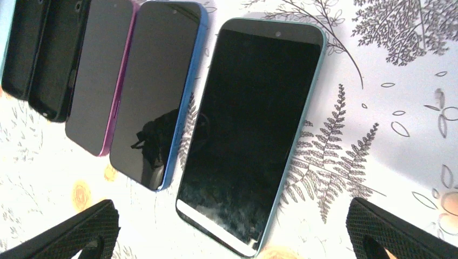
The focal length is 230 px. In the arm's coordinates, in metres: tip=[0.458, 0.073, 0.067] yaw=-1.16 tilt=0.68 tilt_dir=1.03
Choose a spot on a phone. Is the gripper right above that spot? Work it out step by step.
Phone: pixel (269, 54)
Spot straight below the gripper: (270, 194)
Gap right in the image ≈ 0.004 m
Gap up in the image ≈ 0.083 m
Image right, in the arm's axes = (cos(yaw), sin(yaw)) = (cos(-1.16), sin(-1.16)) = (0.399, -0.917)
Image up, in the arm's axes = (-sin(yaw), cos(yaw)) = (0.917, 0.399)
Move = gap right × image right + gap up × image up = 0.004 × (0.399, -0.917) + 0.083 × (0.917, 0.399) = (0.078, 0.029) m
New position = tip + move = (0.458, 0.073) + (0.078, 0.029) = (0.536, 0.102) m
Distance to move = √(0.078² + 0.029²) = 0.083 m
Lined up (within 0.02 m)? 0.083 ≥ 0.02, so no
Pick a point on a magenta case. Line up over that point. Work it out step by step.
Magenta case: pixel (89, 128)
Spot straight below the gripper: (270, 194)
Gap right in the image ≈ -0.180 m
Gap up in the image ≈ 0.050 m
Image right, in the arm's axes = (cos(yaw), sin(yaw)) = (cos(-1.16), sin(-1.16)) = (0.399, -0.917)
Image up, in the arm's axes = (-sin(yaw), cos(yaw)) = (0.917, 0.399)
Move = gap right × image right + gap up × image up = -0.180 × (0.399, -0.917) + 0.050 × (0.917, 0.399) = (-0.026, 0.185) m
New position = tip + move = (0.458, 0.073) + (-0.026, 0.185) = (0.432, 0.258) m
Distance to move = √((-0.026)² + 0.185²) = 0.187 m
Already lined up (within 0.02 m)? 0.187 ≥ 0.02, so no
